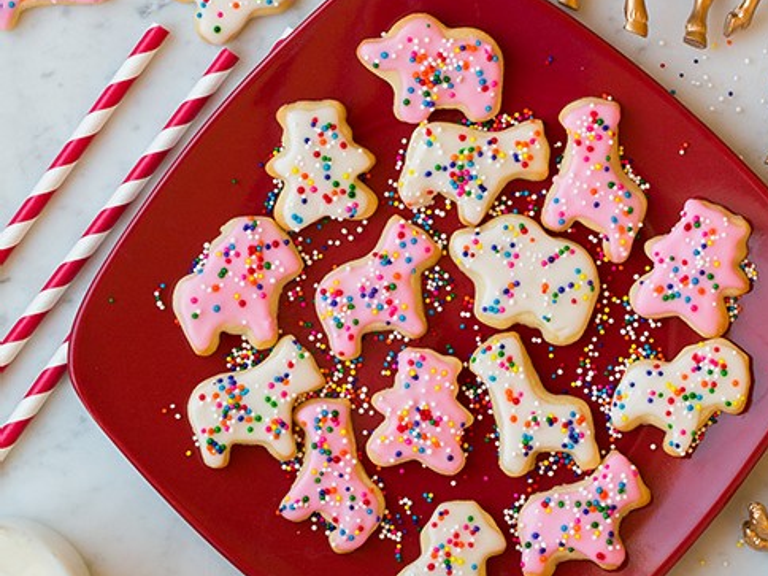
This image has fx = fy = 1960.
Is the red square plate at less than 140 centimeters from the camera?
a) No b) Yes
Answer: b
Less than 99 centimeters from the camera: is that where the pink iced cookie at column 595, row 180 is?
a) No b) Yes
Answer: b
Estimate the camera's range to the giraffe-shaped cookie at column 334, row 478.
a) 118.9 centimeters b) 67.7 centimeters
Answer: b
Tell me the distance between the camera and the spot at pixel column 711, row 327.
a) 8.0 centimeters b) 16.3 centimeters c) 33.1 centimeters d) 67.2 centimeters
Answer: d
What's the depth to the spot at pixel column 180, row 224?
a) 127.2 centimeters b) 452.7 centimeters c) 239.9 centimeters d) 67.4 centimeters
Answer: d
